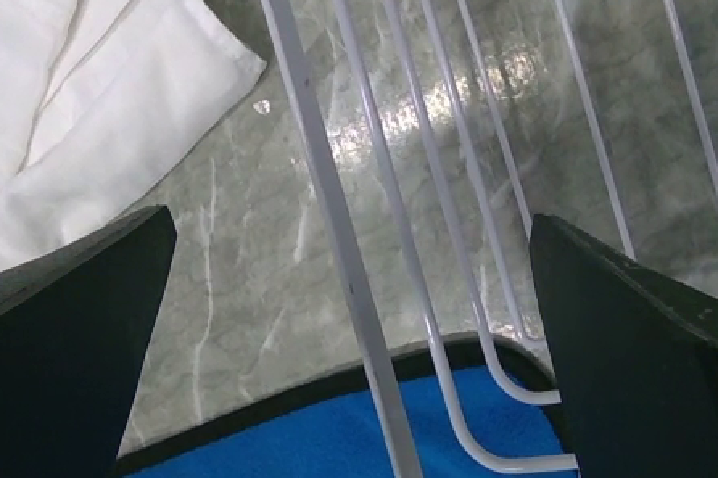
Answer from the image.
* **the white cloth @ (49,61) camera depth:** 0.275 metres
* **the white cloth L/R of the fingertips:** left
